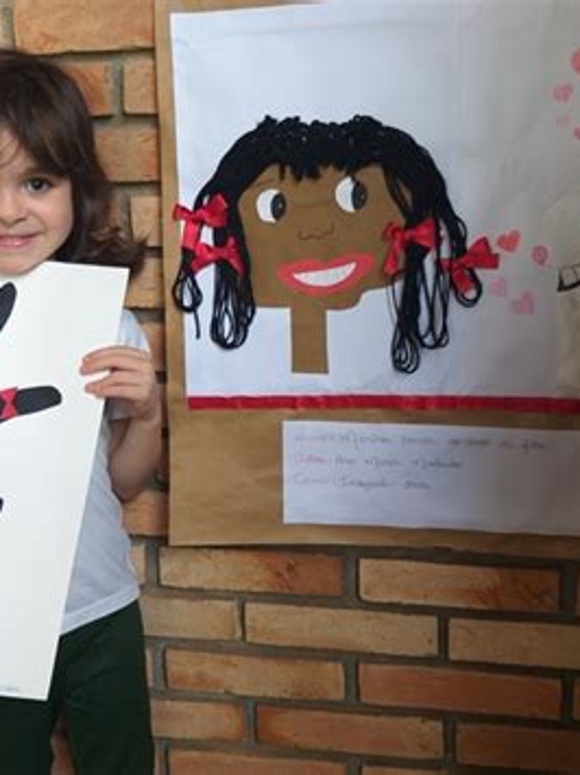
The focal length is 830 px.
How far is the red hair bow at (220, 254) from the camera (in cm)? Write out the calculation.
Endpoints: (191, 263), (243, 263)
Physical size ≈ 6.1 cm
Size in pixels = 243 - 191 = 52 px
Depth = focal length · physical size / size in pixels = 830 · 6.1 / 52 = 97.4 cm
